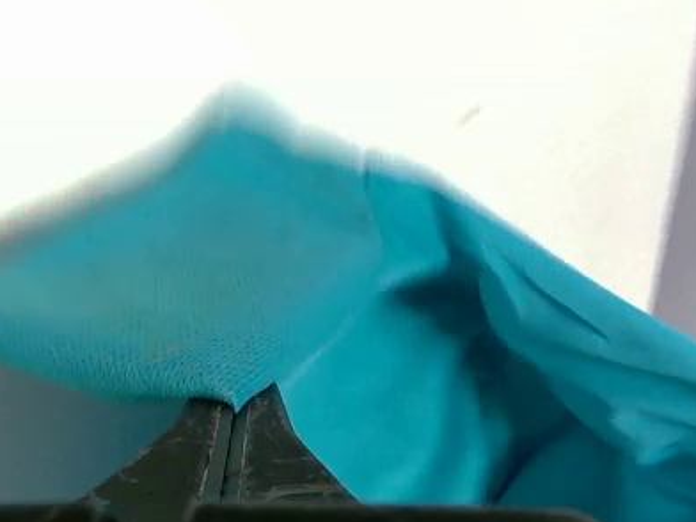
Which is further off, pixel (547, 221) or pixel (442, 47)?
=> pixel (547, 221)
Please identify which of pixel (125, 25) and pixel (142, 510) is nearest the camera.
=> pixel (142, 510)
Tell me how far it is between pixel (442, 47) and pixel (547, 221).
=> 18.2 cm
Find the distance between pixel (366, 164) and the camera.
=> 32.9 cm
